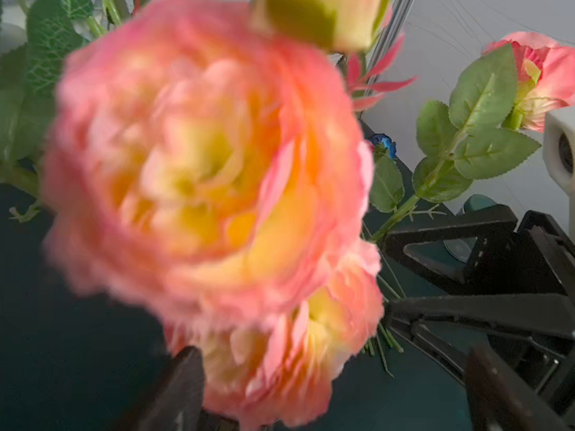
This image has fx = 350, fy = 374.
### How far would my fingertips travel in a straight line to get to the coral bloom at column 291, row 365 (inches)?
0.6 inches

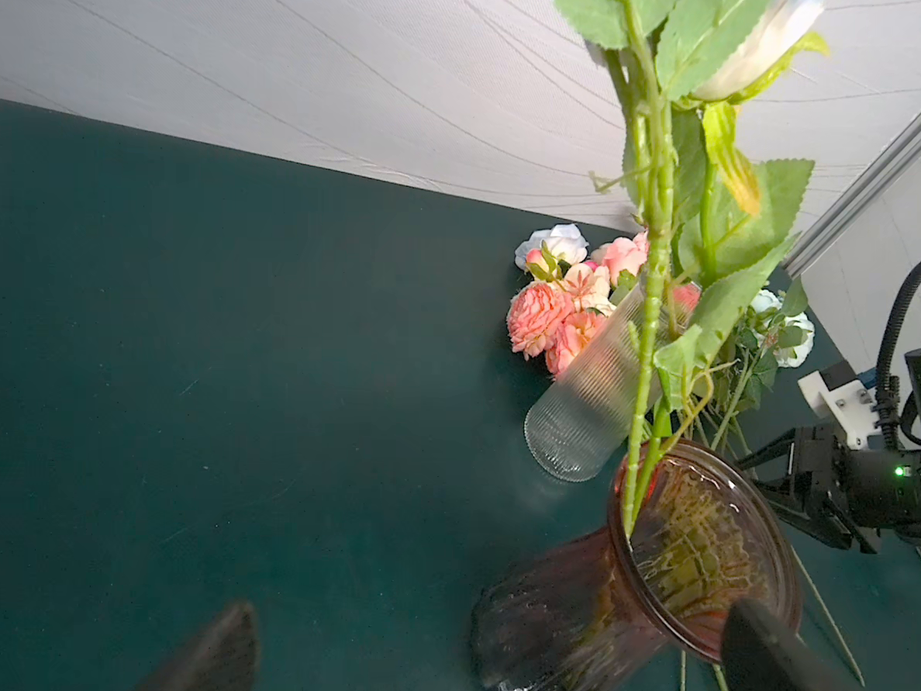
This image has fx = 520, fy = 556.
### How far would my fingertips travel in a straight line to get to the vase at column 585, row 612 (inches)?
7.9 inches

